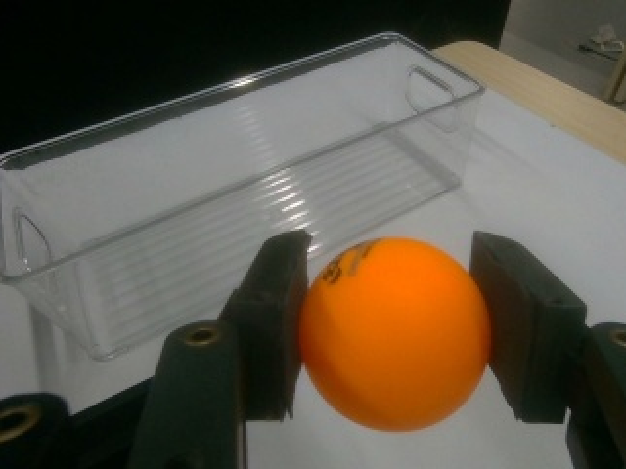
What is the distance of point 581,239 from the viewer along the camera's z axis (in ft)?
0.812

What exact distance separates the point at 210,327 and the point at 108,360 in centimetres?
18.9

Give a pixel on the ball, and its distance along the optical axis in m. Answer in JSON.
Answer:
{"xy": [396, 333], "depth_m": 0.070}

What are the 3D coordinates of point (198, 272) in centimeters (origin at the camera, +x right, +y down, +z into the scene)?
(-6.0, 2.0, 23.1)

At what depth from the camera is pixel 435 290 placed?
2.76 inches

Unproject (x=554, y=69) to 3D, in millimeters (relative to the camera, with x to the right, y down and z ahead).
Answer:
(983, -674, 1645)

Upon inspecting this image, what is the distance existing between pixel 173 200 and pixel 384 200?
0.145 metres

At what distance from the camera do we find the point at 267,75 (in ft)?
0.898

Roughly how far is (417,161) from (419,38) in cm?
128.2

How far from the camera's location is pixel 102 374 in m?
0.225

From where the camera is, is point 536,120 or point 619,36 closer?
point 536,120

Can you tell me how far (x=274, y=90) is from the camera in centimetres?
28.2

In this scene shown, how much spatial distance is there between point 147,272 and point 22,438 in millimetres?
162

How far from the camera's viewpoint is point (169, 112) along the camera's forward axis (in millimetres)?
259

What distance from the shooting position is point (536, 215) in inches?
10.39

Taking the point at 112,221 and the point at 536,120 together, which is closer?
the point at 112,221

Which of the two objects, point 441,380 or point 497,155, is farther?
point 497,155

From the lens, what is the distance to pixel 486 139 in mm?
321
